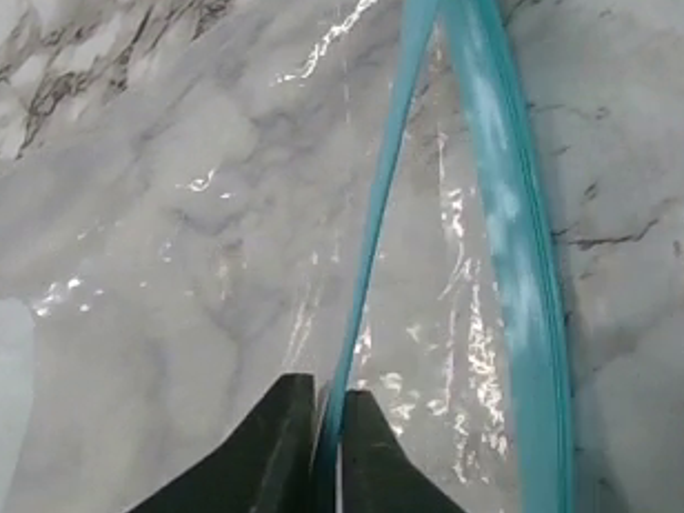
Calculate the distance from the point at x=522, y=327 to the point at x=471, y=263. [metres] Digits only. 0.020
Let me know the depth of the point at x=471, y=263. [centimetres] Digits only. 18.9
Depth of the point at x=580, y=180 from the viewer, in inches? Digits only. 6.8
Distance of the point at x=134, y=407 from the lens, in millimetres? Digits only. 271
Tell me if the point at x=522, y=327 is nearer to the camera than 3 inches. no
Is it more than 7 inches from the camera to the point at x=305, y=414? no
